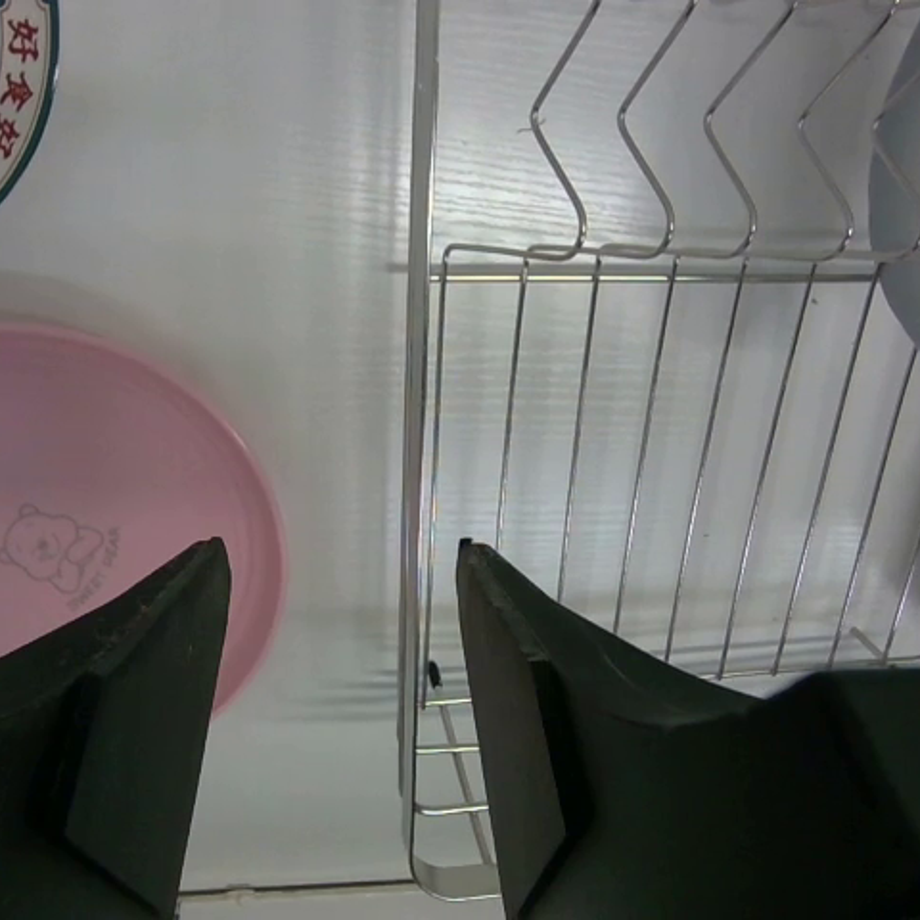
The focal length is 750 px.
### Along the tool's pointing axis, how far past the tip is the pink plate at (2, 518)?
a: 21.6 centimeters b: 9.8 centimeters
b

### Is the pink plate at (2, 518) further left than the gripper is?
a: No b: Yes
b

